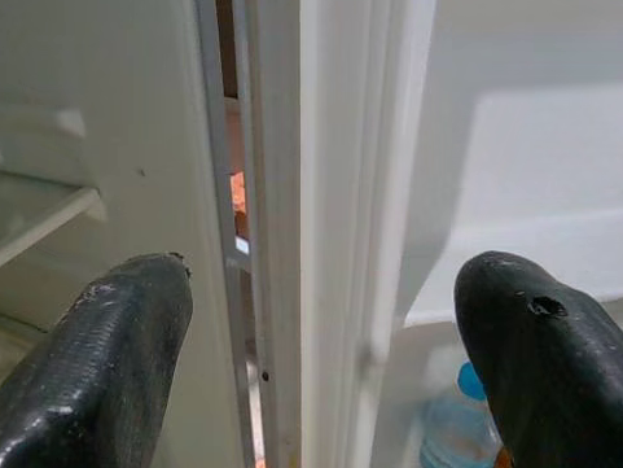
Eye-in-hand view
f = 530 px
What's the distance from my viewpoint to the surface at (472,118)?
316 millimetres
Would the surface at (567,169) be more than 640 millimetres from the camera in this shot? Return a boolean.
false
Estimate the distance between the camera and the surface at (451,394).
429 millimetres
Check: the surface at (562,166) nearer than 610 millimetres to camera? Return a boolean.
true
